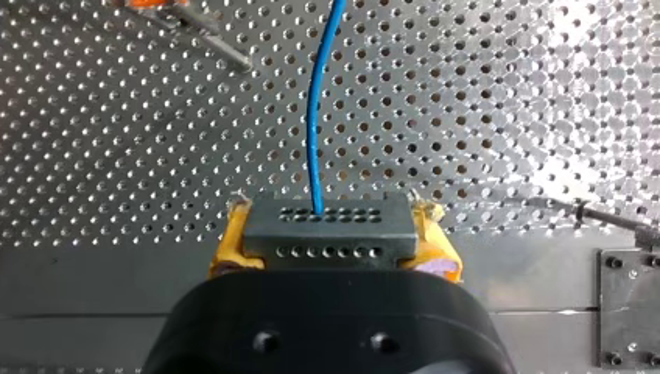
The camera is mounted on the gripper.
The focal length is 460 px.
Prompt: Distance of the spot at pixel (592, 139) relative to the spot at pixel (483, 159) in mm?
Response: around 86 millimetres

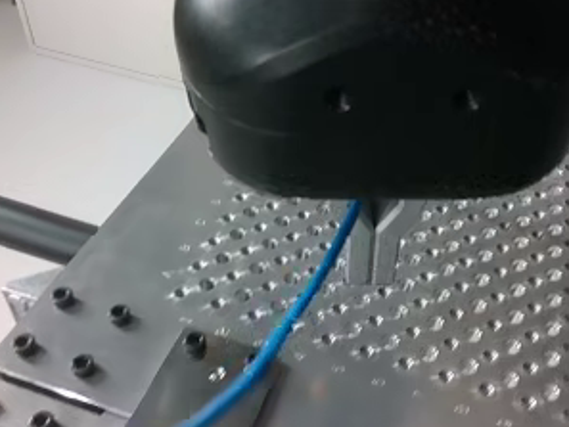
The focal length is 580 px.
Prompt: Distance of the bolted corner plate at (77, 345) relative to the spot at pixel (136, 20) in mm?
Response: around 1455 millimetres

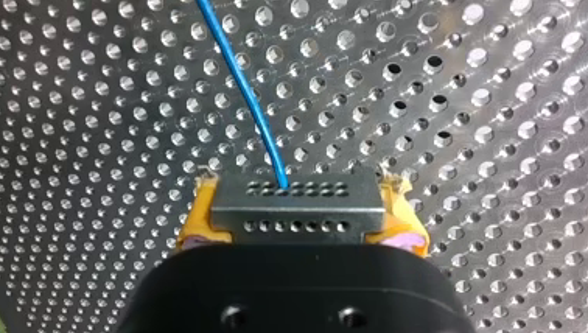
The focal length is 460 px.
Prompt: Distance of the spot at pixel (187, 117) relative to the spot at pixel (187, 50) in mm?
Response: around 42 millimetres

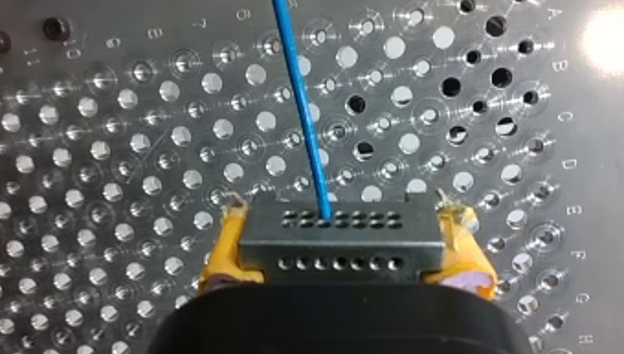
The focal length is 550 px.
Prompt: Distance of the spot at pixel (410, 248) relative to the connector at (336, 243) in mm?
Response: around 16 millimetres

